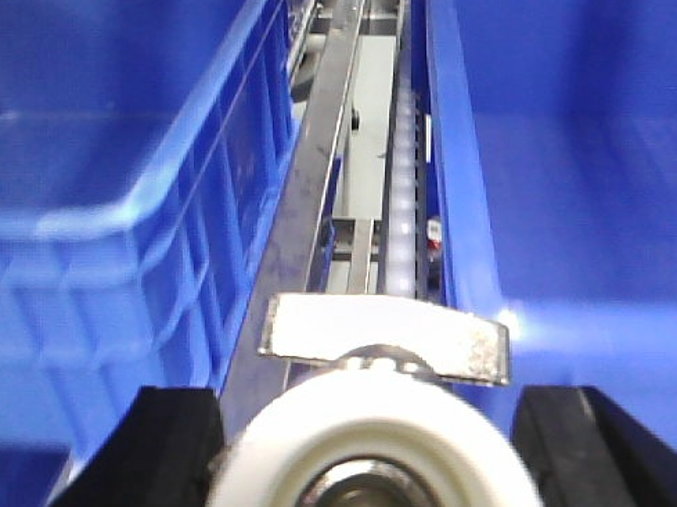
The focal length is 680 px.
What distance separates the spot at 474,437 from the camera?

approximately 9.0 cm

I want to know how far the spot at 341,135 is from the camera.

approximately 65.4 cm

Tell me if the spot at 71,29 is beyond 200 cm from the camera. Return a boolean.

false

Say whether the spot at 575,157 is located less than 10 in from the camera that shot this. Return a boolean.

false

